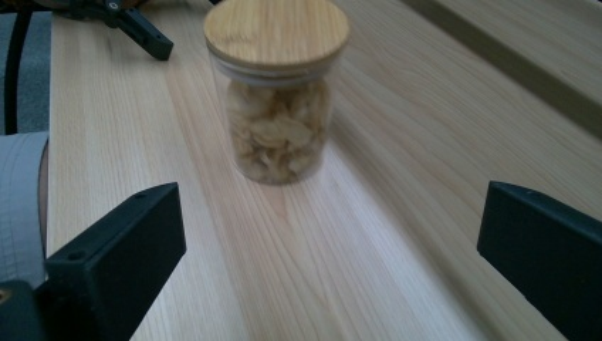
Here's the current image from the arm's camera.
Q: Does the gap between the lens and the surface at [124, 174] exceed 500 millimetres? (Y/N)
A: N
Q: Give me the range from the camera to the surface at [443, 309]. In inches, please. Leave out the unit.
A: 7.6
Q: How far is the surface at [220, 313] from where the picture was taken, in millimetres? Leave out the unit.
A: 188
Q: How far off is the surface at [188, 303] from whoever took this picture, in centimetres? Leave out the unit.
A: 19.1
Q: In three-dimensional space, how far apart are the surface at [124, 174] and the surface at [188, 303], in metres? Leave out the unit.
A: 0.124
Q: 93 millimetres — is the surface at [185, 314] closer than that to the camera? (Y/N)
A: N
